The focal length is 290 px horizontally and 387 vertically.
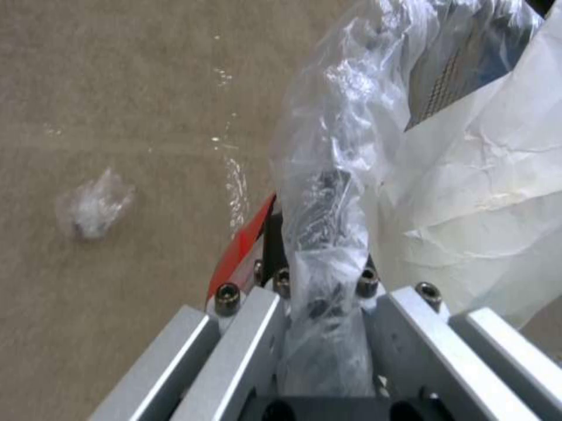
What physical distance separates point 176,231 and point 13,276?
0.711ft

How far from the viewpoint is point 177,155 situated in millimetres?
540

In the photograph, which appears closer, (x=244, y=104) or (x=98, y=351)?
(x=98, y=351)

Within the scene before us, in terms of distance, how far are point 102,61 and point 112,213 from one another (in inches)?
10.82

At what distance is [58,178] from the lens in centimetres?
45.3

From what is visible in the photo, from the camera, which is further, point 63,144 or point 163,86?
point 163,86

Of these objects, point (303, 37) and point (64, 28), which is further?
point (303, 37)

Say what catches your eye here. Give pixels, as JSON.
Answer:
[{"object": "crinkled plastic liner", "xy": [322, 235]}]

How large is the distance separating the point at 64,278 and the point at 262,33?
623 millimetres

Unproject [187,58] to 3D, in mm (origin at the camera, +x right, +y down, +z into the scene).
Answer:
(-208, -257, 640)

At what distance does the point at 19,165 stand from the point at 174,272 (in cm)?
26.5

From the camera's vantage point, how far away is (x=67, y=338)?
386mm

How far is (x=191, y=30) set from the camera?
677mm

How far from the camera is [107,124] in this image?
1.683ft

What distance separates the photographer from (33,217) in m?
0.421

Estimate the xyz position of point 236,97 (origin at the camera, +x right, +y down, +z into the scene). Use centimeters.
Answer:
(-9.9, -19.1, 64.5)

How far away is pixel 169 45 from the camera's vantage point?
636 millimetres

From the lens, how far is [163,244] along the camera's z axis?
1.552 ft
